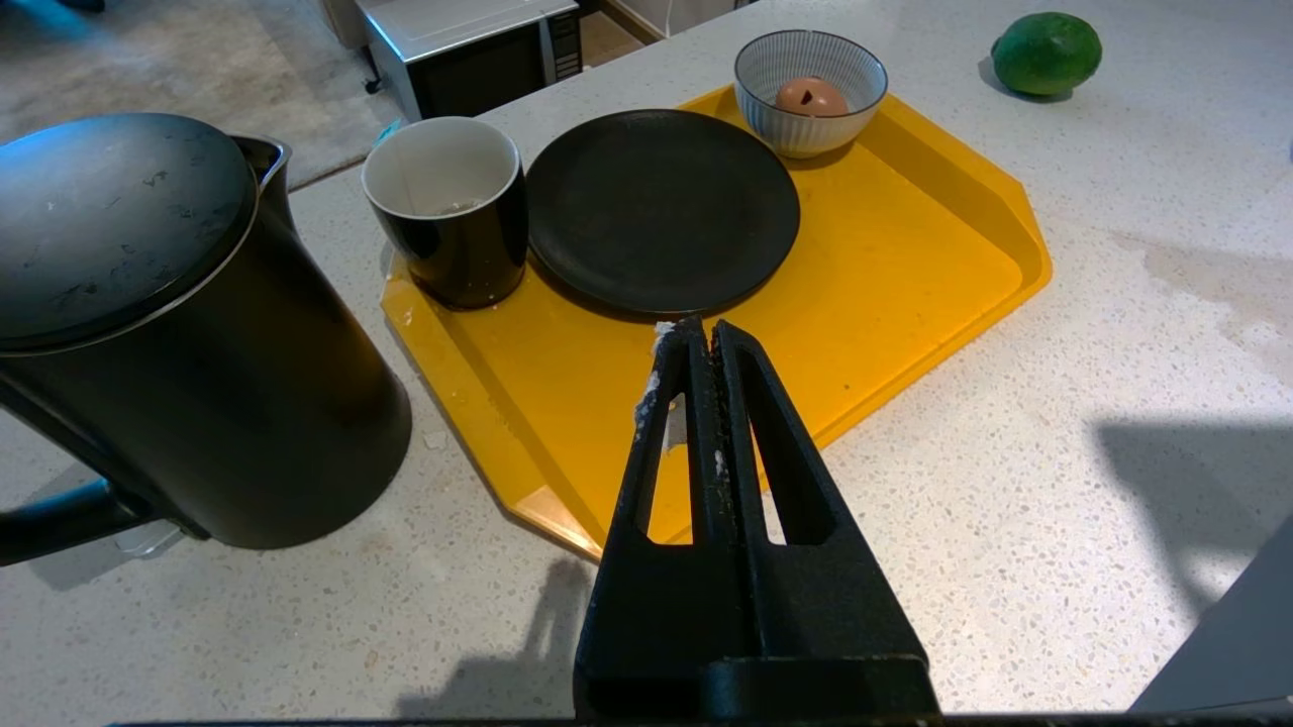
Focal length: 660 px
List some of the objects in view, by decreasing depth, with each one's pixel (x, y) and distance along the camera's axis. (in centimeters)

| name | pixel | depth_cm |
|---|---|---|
| microwave oven | [436, 58] | 163.7 |
| green avocado | [1043, 54] | 55.8 |
| white ribbed bowl | [767, 62] | 53.5 |
| brown egg | [801, 95] | 51.2 |
| yellow tray | [910, 243] | 49.1 |
| black plate | [652, 212] | 48.7 |
| black mug | [449, 193] | 43.2 |
| black kettle | [167, 321] | 22.8 |

